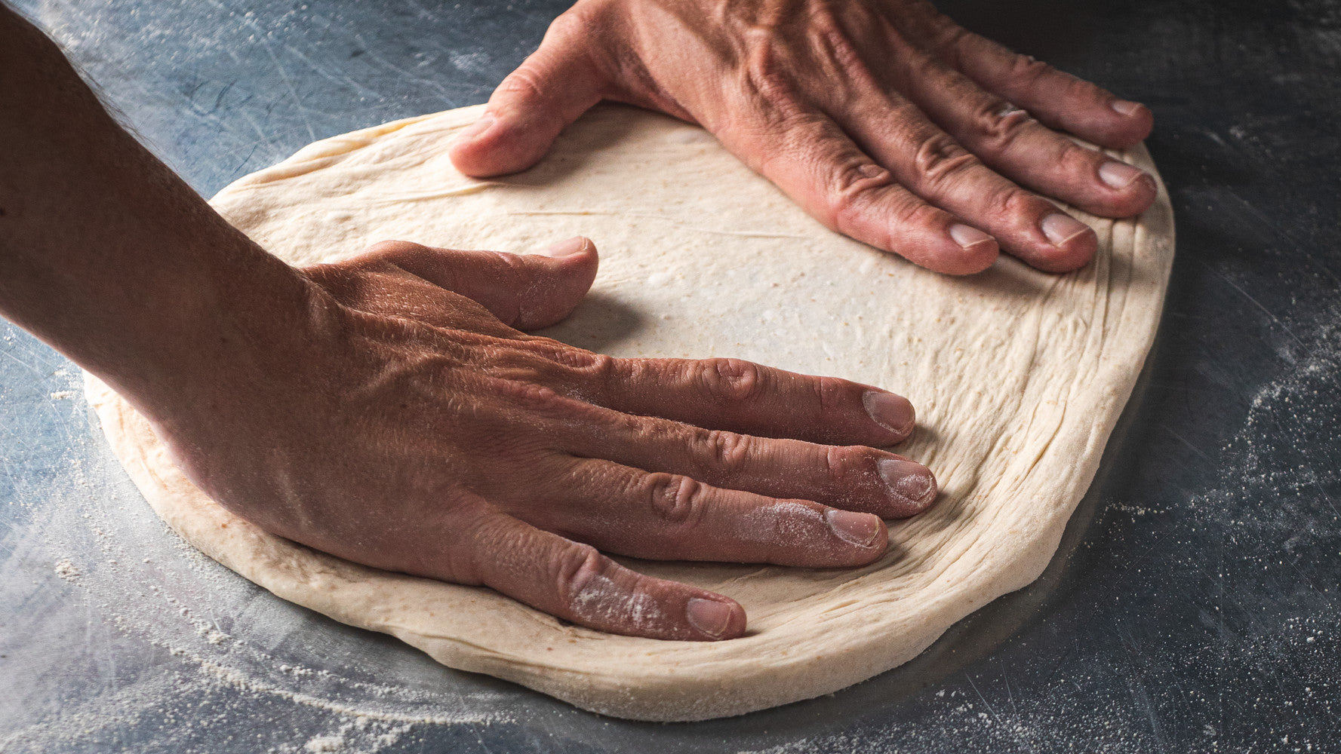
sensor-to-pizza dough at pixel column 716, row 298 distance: 34.7 centimeters
